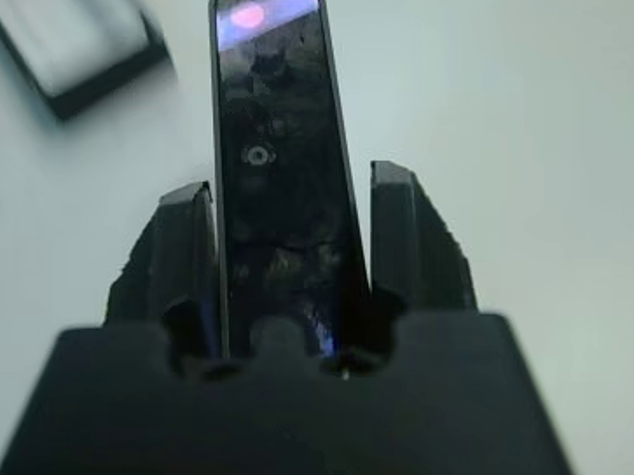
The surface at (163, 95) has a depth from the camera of 19 centimeters.
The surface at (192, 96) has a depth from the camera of 19 centimeters.
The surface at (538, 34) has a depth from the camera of 19 centimeters.
